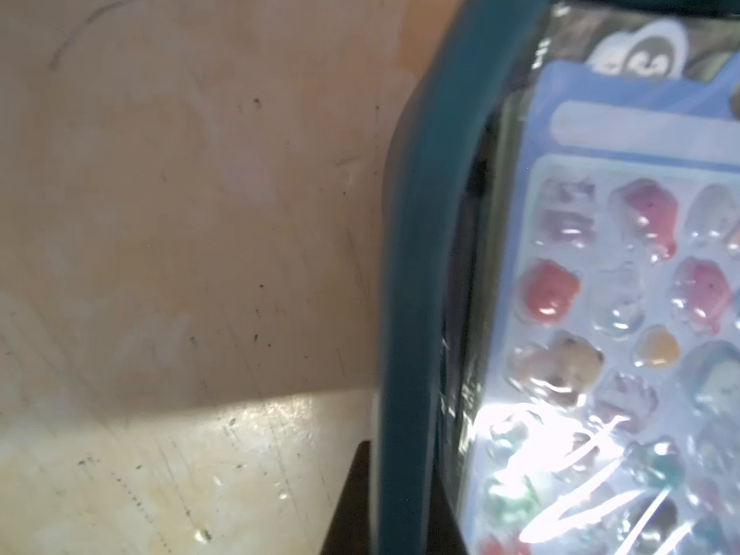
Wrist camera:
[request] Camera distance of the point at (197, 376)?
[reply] approx. 10.0 cm
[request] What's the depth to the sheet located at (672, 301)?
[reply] approx. 8.4 cm
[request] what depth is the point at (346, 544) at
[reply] approx. 7.0 cm
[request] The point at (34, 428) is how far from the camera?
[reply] approx. 9.4 cm
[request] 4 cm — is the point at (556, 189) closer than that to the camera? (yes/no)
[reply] no
